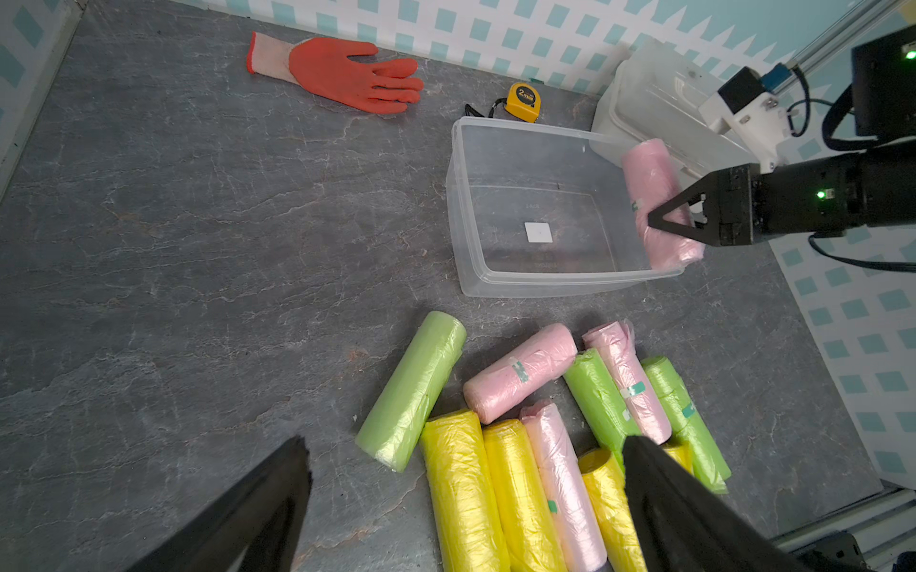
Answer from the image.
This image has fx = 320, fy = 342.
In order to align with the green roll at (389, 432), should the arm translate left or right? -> Should be left.
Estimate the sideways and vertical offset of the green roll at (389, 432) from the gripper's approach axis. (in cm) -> It's 6.4 centimeters to the left and 15.5 centimeters down.
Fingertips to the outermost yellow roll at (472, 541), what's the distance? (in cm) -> 23.8 centimeters.
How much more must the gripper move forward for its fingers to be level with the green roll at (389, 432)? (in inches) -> Roughly 5.2 inches ahead of the tips.
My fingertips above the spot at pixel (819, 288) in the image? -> No.
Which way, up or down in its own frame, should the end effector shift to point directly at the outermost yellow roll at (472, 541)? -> Go down.
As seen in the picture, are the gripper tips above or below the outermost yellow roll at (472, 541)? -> The gripper tips appear above the outermost yellow roll at (472, 541) in the picture.
